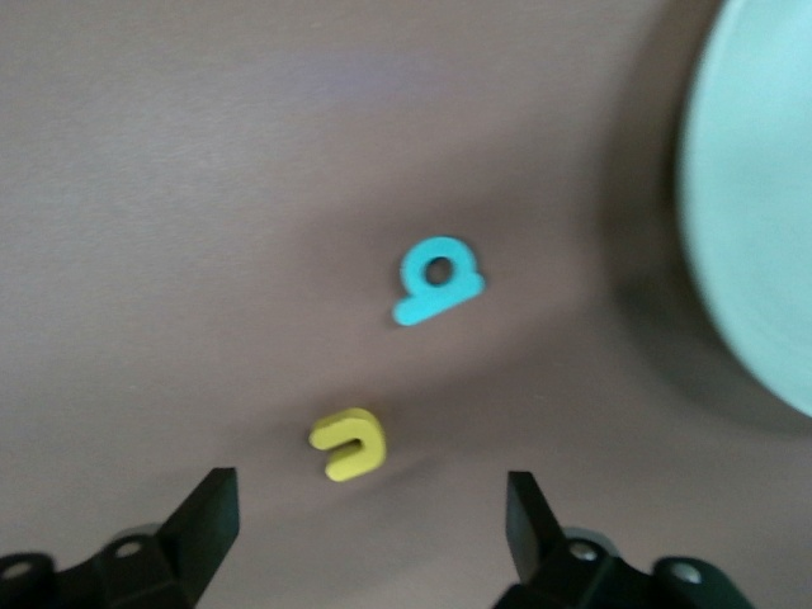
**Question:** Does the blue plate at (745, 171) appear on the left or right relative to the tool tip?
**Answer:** right

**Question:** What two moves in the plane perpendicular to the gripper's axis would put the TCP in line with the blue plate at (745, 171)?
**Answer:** 125 mm to the right, 105 mm up

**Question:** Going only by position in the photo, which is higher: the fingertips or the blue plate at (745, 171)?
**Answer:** the blue plate at (745, 171)

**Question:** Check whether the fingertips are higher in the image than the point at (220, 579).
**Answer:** yes

